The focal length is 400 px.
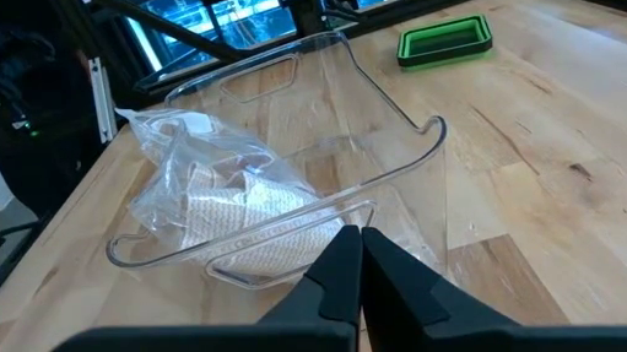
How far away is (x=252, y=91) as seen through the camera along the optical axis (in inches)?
24.19

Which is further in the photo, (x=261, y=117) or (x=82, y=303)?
(x=261, y=117)

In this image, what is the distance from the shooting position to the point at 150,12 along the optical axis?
660mm

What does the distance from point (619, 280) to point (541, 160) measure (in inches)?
4.52

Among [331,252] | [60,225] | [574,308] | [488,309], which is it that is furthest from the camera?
[60,225]

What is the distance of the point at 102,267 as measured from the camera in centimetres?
36.5

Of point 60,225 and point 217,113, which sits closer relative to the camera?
point 60,225

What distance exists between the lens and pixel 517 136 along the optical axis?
1.089 ft

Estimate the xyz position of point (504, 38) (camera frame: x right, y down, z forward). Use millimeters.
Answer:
(243, -175, 496)

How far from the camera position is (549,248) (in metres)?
0.239

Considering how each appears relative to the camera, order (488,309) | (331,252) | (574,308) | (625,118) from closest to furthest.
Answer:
(488,309) → (331,252) → (574,308) → (625,118)

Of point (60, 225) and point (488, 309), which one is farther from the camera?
point (60, 225)

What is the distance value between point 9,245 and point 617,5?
767 mm

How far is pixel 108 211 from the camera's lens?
1.464 ft

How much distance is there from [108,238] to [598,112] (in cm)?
46.8

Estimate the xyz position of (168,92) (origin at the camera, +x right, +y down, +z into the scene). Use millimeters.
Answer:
(-269, -155, 738)

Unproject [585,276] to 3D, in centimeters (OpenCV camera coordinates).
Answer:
(15.3, 5.6, 21.8)

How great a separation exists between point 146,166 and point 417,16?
508 mm

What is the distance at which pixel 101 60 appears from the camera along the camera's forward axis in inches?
26.92

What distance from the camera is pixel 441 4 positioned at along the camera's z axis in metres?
0.680

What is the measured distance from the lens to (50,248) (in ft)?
1.384

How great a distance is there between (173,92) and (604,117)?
0.581 metres

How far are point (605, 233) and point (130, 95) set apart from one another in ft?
2.398
